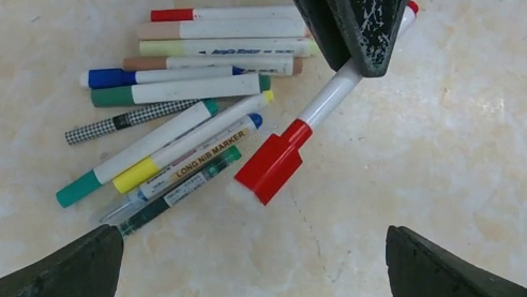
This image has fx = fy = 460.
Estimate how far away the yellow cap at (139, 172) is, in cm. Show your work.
True size ≈ 3.0 cm
Opposite edges: (117, 188), (154, 163)
Size in pixels = √((154 - 117)² + (188 - 163)²) = 45 px
Distance from the camera = focal length · true size / size in pixels = 460 · 3.0 / 45 = 30.7 cm
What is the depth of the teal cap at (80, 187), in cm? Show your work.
True size ≈ 2.9 cm
Opposite edges: (59, 201), (96, 178)
Size in pixels = √((96 - 59)² + (201 - 178)²) = 44 px
Distance from the camera = focal length · true size / size in pixels = 460 · 2.9 / 44 = 30.3 cm
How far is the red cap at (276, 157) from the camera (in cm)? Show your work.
True size ≈ 1.5 cm
Opposite edges: (263, 145), (293, 172)
Size in pixels = √((293 - 263)² + (172 - 145)²) = 40 px
Distance from the camera = focal length · true size / size in pixels = 460 · 1.5 / 40 = 17.2 cm
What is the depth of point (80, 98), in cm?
32.6
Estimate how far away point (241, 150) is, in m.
0.316
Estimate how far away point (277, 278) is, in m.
0.303
